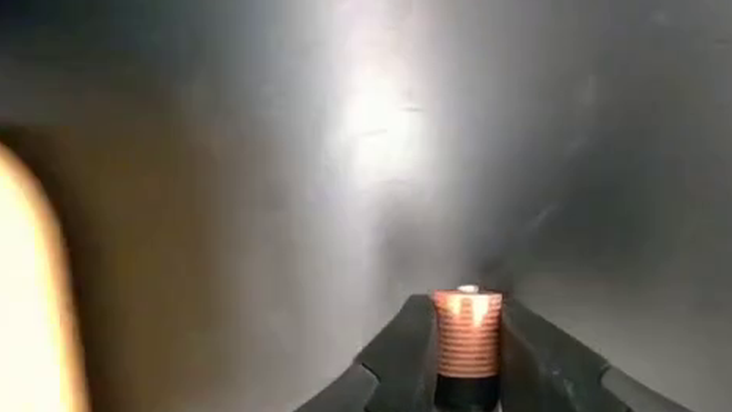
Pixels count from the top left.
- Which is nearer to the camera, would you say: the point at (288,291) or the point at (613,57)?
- It looks like the point at (613,57) is nearer.
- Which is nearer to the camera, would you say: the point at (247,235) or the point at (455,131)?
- It looks like the point at (455,131) is nearer.
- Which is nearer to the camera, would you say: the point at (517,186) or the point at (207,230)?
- It looks like the point at (517,186) is nearer.
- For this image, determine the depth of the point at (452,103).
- That's 135 millimeters.
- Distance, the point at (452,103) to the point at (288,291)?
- Roughly 74 millimeters in a straight line.
